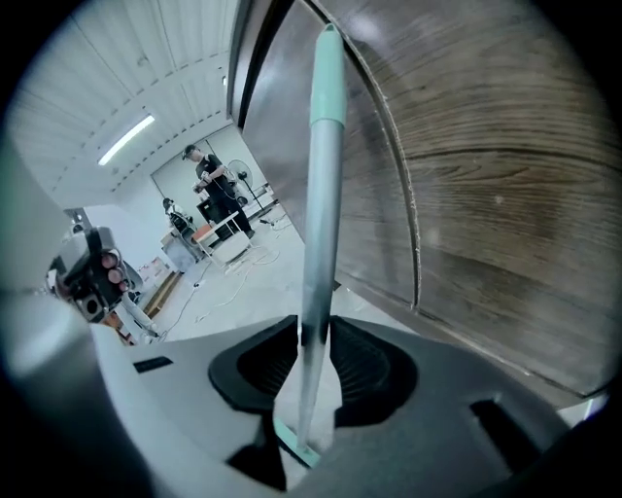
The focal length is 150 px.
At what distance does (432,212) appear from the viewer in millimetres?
124

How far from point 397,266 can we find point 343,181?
0.160m

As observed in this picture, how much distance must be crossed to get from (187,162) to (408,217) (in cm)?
482.5

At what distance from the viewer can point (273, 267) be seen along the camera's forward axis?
107.6cm

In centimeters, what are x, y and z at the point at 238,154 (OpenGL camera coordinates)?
(-205.1, 249.0, -339.9)

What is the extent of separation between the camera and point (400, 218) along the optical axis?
16.3 centimetres

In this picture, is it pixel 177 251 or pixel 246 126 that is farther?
pixel 177 251

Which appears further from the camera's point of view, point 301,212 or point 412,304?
point 301,212

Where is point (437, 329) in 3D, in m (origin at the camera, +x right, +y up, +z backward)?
(0.235, -0.159, -0.204)

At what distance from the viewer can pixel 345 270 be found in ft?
1.284

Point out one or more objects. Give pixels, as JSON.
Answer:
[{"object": "handle", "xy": [321, 195]}]

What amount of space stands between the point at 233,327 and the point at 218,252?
1.128 meters

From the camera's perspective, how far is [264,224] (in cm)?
247.5

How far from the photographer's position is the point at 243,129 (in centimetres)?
32.1

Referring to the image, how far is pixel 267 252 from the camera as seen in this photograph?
53.81 inches

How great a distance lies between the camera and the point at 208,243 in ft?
11.617

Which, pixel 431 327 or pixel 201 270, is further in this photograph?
pixel 201 270

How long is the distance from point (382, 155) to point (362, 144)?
0.025 m
